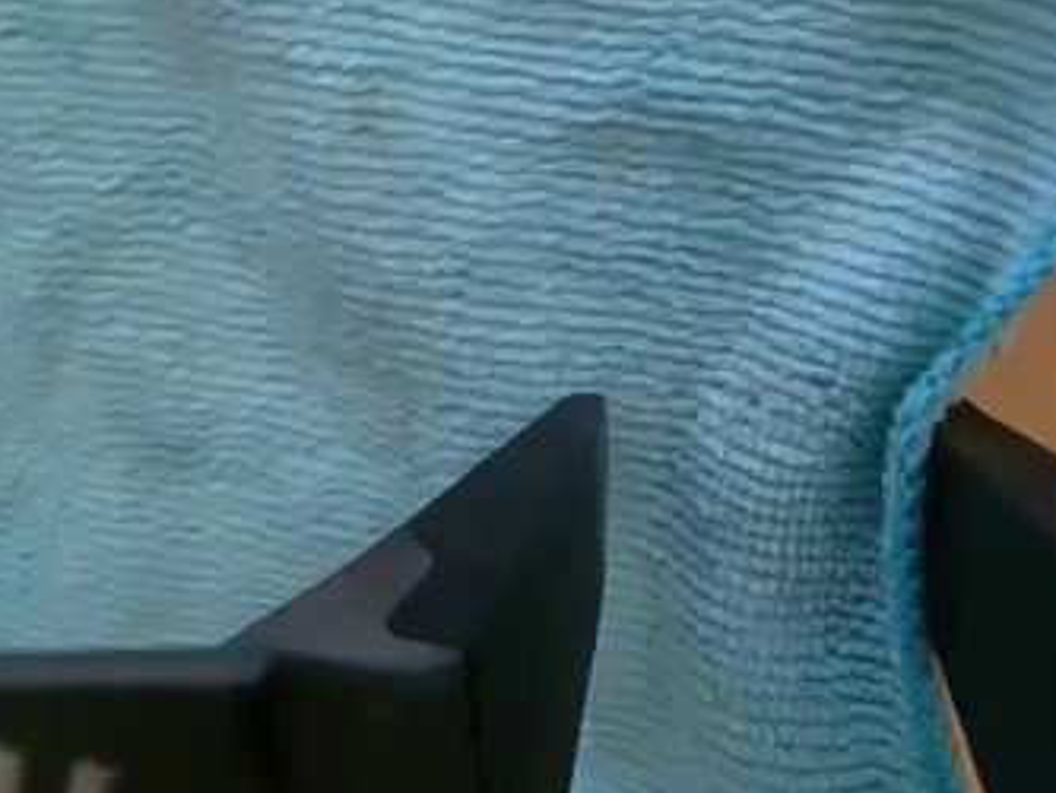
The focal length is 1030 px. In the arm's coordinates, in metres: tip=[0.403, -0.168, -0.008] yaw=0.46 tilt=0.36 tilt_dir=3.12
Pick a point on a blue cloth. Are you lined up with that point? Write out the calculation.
Blue cloth: at (283, 93)
Spot straight below the gripper: (757, 435)
Offset right in the image ≈ -0.053 m
Offset up in the image ≈ 0.035 m
Image right, in the arm's axes = (cos(yaw), sin(yaw)) = (cos(0.46), sin(0.46)) = (0.896, 0.444)
Image up, in the arm's axes = (-sin(yaw), cos(yaw)) = (-0.444, 0.896)
Move = offset right * image right + offset up * image up = -0.053 * (0.896, 0.444) + 0.035 * (-0.444, 0.896) = (-0.063, 0.008) m
Goal = tip + move = (0.403, -0.168) + (-0.063, 0.008) = (0.340, -0.160) m
Length of the move = sqrt((-0.063)^2 + 0.008^2) = 0.064 m
Lined up (within 0.02 m)? 0.064 >= 0.02, so no
